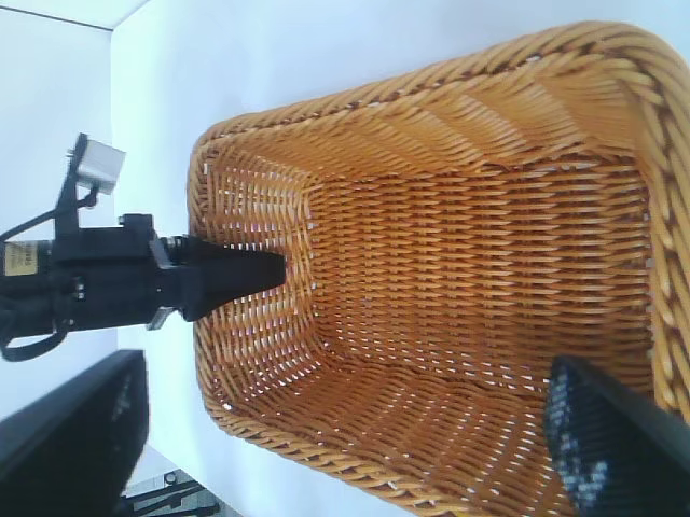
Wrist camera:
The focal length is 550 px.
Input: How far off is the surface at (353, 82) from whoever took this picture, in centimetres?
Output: 40.9 cm.
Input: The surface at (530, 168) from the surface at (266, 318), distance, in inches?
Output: 7.8 in.
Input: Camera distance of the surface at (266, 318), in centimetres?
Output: 38.7 cm.
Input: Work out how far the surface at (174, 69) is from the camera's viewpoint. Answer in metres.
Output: 0.626 m.
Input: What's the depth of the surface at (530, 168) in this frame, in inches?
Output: 11.7 in.
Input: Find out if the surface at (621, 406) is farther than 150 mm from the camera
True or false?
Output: False.
